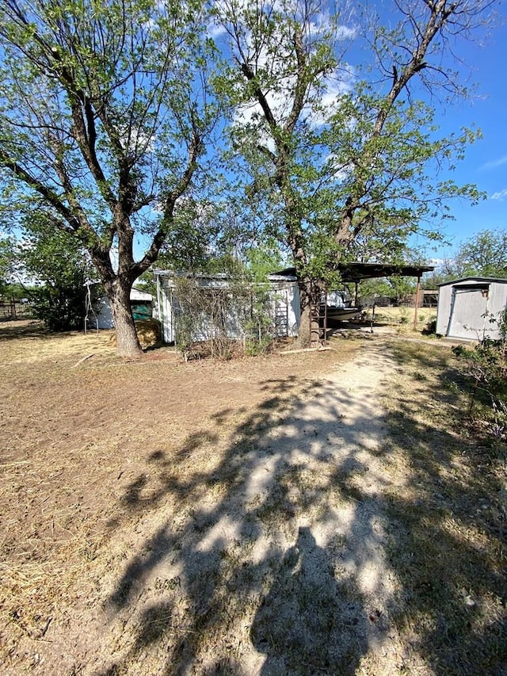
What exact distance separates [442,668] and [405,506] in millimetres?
1078

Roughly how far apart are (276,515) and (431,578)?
103 centimetres

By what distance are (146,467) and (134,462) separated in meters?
0.20

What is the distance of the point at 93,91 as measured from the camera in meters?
5.81

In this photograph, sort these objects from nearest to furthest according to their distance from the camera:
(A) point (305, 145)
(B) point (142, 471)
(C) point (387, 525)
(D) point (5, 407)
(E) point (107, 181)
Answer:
(C) point (387, 525)
(B) point (142, 471)
(D) point (5, 407)
(E) point (107, 181)
(A) point (305, 145)

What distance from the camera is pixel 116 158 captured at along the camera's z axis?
21.7 feet

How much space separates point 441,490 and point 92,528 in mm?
2889

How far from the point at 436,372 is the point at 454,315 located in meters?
6.30

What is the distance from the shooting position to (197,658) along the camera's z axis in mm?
1349

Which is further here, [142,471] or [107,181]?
[107,181]

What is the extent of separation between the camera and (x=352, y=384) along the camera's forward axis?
218 inches

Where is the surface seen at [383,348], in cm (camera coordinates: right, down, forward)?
(429, 34, 927)

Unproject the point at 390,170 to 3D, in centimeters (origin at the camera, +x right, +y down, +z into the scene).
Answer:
(346, -423, 713)

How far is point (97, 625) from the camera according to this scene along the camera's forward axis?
4.86 ft

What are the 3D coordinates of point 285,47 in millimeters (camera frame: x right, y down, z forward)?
(878, -7937, 7715)

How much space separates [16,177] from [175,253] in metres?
3.82

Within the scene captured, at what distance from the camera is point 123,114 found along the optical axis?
259 inches

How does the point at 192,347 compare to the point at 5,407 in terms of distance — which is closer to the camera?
the point at 5,407

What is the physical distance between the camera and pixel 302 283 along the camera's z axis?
9.00 meters

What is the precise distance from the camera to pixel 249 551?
1905 mm

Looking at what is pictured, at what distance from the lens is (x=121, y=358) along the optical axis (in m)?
8.05

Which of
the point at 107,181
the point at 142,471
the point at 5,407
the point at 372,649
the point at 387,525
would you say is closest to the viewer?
the point at 372,649

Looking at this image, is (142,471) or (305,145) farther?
(305,145)
